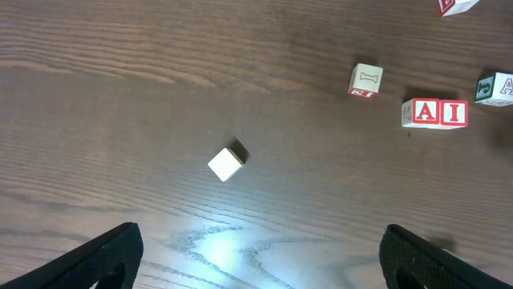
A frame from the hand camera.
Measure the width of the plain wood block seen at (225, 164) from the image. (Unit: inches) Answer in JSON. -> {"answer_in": 1.3}
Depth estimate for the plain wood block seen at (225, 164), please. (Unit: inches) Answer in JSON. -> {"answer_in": 12.5}
